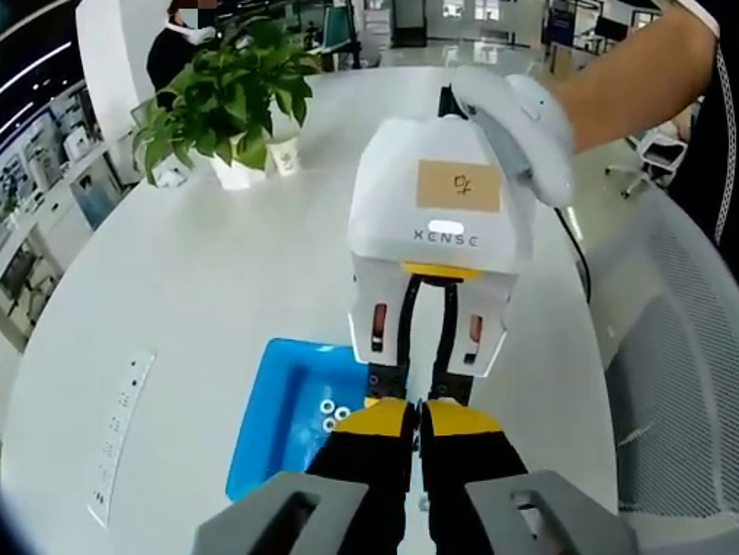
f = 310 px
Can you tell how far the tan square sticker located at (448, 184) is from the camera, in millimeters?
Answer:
90 millimeters
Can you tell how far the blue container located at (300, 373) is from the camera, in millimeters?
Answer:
296 millimeters
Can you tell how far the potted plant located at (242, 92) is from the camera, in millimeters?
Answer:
360 millimeters
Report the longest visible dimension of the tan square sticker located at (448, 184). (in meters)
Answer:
0.025 meters
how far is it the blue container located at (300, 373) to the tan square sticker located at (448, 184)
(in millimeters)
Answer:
282 millimeters
